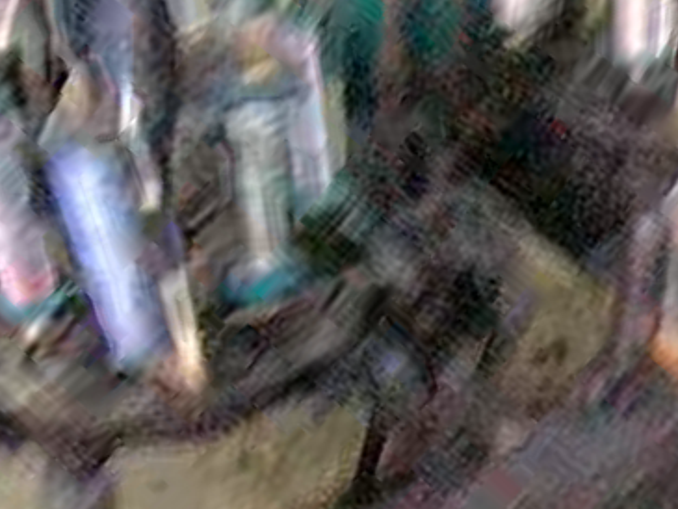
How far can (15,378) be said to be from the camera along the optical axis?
703 mm

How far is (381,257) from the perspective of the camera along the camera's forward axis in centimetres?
75.2

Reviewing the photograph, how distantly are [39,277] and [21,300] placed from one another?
38 millimetres

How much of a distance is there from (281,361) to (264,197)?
0.340 ft

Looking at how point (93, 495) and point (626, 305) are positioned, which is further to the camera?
point (626, 305)

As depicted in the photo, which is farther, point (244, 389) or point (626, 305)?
point (626, 305)

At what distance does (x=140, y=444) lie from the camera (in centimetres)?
70.4

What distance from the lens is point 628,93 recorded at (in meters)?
0.892

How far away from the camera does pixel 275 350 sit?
2.370ft

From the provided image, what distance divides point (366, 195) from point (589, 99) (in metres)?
0.221

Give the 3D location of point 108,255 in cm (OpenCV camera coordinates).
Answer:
(-12.5, 0.1, 63.2)

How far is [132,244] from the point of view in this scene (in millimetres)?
623

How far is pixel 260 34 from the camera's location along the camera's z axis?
67.3 cm

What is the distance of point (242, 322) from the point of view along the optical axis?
722mm

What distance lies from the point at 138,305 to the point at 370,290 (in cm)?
16.2

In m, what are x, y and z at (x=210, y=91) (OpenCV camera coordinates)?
(-0.072, -0.091, 0.650)

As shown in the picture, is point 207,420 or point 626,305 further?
point 626,305

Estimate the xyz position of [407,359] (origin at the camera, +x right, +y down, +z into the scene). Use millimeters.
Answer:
(49, 75, 833)

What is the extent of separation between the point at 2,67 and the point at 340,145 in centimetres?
25.0

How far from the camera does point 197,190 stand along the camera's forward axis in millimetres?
686

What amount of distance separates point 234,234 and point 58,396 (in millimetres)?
145
